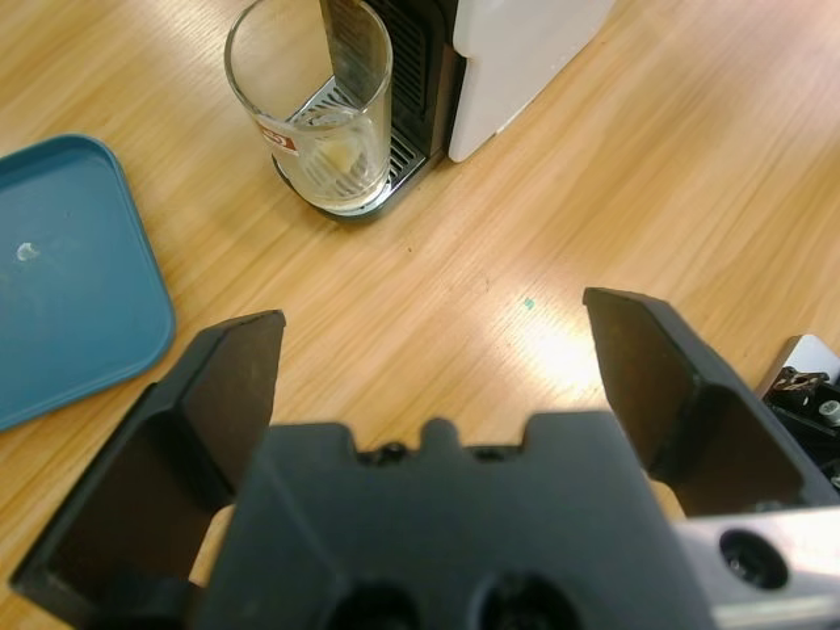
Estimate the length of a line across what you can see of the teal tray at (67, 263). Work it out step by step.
Real size ≈ 17.0 cm
Opposite edges: (87, 138), (87, 395)
Apparent size = 395 − 138 = 257 px
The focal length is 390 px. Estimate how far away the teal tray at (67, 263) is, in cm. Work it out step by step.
Depth = focal length × real size / apparent size = 390 × 17.0 / 257 = 25.8 cm
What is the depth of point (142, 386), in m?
0.244
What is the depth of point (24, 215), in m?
0.249
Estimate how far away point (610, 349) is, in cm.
10.6
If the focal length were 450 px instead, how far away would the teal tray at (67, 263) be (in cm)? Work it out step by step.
Depth = focal length × real size / apparent size = 450 × 17.0 / 257 = 29.8 cm
